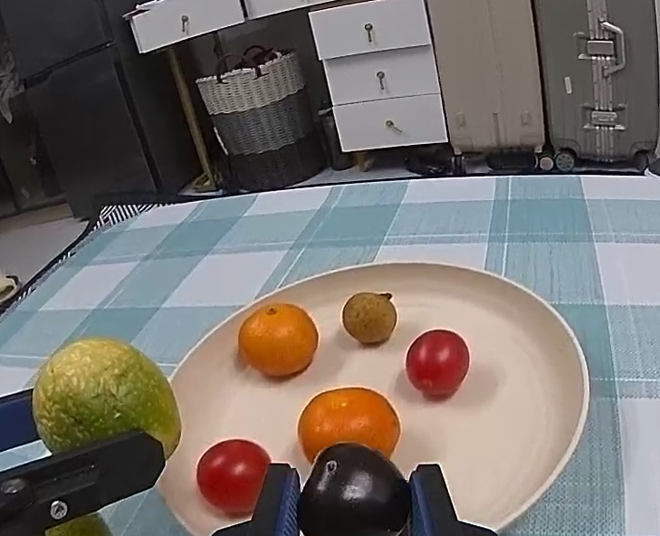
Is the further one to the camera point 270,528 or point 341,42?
point 341,42

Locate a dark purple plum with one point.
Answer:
(354, 500)

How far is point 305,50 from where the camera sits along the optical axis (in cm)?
189.0

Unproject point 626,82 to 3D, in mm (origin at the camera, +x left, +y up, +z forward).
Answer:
(-877, 588, 1437)

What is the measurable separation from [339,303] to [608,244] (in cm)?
19.4

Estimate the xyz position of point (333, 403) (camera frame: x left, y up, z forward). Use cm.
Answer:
(-0.1, -5.6, 22.4)

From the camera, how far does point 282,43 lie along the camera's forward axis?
1.91 m

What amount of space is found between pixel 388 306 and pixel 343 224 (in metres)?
0.18

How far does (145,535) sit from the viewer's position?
0.23 metres

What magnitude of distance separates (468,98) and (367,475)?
1.69m

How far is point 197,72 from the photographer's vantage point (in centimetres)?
200.4

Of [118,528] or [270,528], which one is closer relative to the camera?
[270,528]

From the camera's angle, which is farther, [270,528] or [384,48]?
[384,48]

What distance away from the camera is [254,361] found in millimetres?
289

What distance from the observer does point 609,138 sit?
5.067 ft

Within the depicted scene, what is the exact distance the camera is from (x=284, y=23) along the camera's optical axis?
6.127 feet

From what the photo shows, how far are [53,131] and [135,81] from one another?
47.9 centimetres

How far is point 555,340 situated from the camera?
0.25 metres

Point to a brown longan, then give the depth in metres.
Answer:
(368, 317), 0.295 metres
